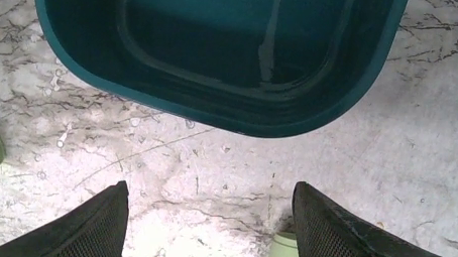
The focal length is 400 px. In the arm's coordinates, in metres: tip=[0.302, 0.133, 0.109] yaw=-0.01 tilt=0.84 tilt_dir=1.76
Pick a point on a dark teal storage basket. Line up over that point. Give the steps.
Dark teal storage basket: at (241, 18)
Spot straight below the gripper: (240, 167)
Offset right in the picture ≈ 0.002 m
Offset up in the picture ≈ 0.088 m
Picture right, in the arm's axes = (cos(yaw), sin(yaw)) = (cos(-0.01), sin(-0.01)) = (1.000, -0.010)
Picture up, in the arm's axes = (-sin(yaw), cos(yaw)) = (0.010, 1.000)
Move = offset right × picture right + offset up × picture up = 0.002 × (1.000, -0.010) + 0.088 × (0.010, 1.000) = (0.003, 0.088) m
New position = tip + move = (0.302, 0.133) + (0.003, 0.088) = (0.305, 0.221) m
Distance to move = √(0.003² + 0.088²) = 0.088 m
Lined up before the move (within 0.02 m)? 0.088 ≥ 0.02, so no
